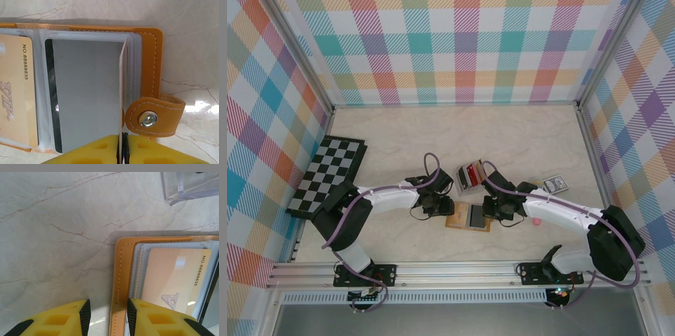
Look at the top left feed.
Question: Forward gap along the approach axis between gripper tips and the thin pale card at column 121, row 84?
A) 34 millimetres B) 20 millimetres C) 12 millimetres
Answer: A

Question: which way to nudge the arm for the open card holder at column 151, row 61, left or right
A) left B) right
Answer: B

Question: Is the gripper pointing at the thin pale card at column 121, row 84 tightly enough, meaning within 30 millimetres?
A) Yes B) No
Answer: A

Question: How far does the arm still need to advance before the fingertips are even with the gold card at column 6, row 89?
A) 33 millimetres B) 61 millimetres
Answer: B

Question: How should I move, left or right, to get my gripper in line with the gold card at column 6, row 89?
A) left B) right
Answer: A

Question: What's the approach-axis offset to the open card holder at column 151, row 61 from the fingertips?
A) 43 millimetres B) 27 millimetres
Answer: A

